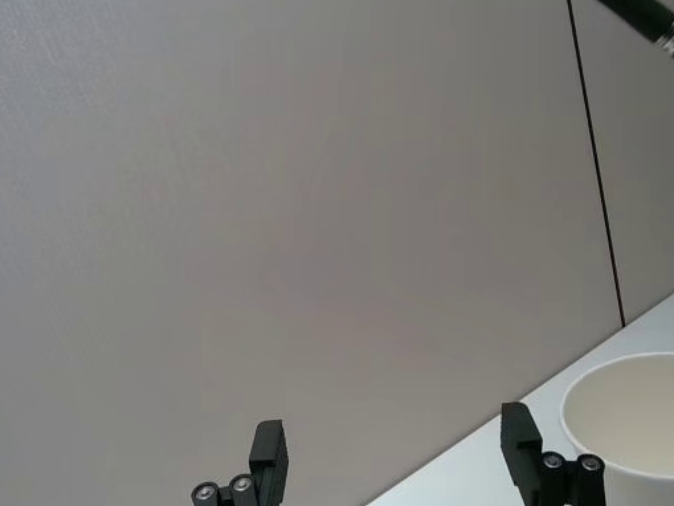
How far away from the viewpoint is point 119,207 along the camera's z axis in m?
0.289

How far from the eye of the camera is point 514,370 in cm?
42.4

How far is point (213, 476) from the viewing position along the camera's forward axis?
0.328 meters

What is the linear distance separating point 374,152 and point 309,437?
0.642 feet

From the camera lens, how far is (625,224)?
46.0 centimetres

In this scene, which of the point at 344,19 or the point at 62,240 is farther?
the point at 344,19

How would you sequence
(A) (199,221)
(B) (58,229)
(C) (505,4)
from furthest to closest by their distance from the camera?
(C) (505,4) → (A) (199,221) → (B) (58,229)

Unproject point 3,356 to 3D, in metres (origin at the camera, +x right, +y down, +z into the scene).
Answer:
(-0.169, 0.053, 0.275)

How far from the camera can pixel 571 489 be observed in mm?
140

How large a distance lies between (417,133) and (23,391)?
27.9 centimetres

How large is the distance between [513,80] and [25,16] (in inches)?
12.21

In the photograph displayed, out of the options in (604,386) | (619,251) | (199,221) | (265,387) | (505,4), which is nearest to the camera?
(604,386)

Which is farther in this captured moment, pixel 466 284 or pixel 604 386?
pixel 466 284

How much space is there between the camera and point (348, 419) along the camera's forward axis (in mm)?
363

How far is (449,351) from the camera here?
0.393 meters

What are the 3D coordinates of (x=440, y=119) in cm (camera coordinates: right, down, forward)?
(7.3, -9.4, 36.4)

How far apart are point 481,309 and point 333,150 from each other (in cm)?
17.2

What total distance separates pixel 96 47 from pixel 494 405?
37.1 cm

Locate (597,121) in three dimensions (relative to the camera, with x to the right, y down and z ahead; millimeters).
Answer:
(222, -112, 429)

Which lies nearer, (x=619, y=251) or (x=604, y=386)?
(x=604, y=386)

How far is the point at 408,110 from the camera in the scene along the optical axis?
13.91 inches

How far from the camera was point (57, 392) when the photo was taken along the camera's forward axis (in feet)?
0.941

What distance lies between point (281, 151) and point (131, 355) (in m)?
0.146
